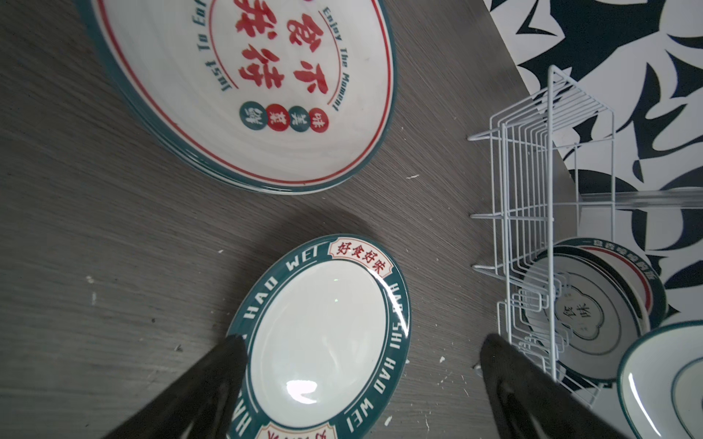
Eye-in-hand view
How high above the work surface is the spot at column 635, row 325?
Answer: 0.155 m
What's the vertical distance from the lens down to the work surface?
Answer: 0.209 m
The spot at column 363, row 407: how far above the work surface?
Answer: 0.028 m
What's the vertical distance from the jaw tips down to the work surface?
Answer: 0.131 m
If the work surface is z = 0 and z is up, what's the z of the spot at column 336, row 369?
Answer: 0.023 m
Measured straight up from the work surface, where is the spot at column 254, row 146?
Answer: 0.039 m
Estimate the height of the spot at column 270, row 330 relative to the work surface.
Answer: 0.022 m
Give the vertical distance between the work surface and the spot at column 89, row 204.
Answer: 0.000 m
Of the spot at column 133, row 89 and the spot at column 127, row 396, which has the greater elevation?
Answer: the spot at column 133, row 89
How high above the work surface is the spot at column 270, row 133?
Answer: 0.034 m
